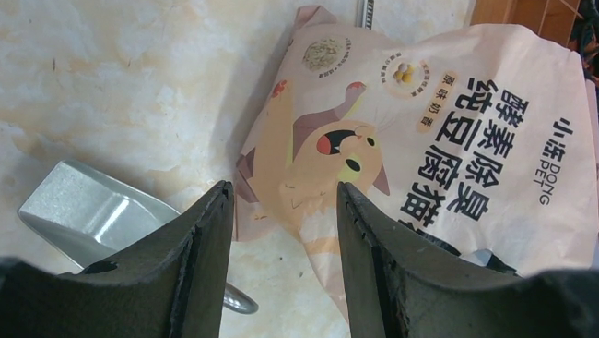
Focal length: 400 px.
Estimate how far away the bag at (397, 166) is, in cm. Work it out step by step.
True size ~ 28.0 cm
Edges: (242, 152), (597, 186)
Size in pixels = sqrt((597 - 242)**2 + (186 - 152)**2) = 357 px
Depth = focal length * true size / size in pixels = 400 * 28.0 / 357 = 31.4 cm
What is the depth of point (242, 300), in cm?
38.0
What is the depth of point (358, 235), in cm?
10.4
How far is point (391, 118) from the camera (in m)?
0.31
